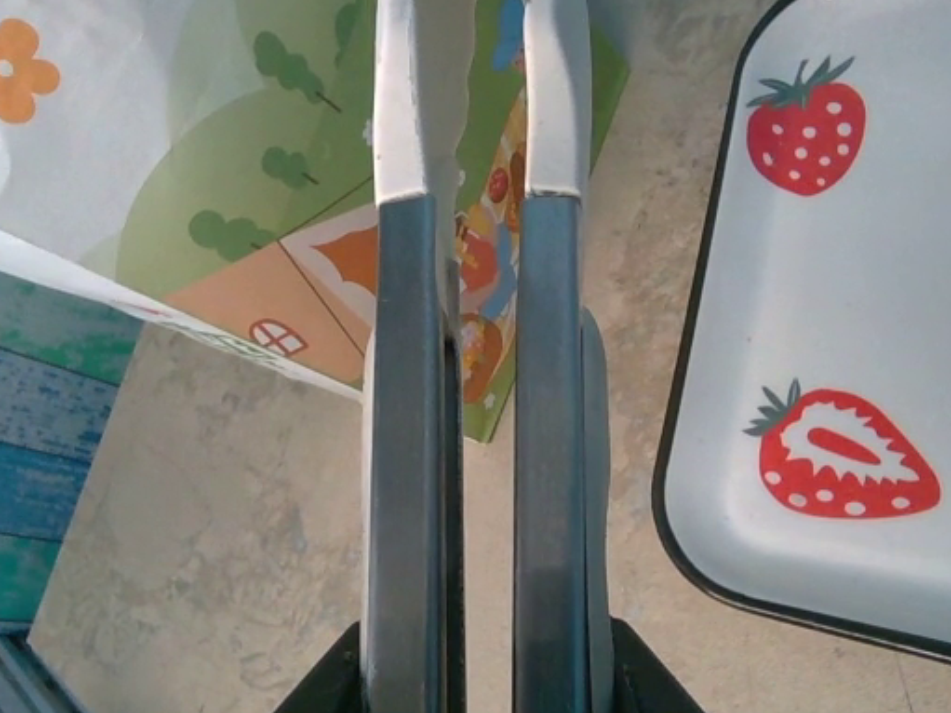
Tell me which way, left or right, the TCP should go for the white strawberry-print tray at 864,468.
Right.
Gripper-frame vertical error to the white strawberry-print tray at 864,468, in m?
Down: 0.060 m.
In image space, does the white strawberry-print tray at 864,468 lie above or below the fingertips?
Above.
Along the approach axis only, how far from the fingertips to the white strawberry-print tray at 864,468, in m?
0.143 m.
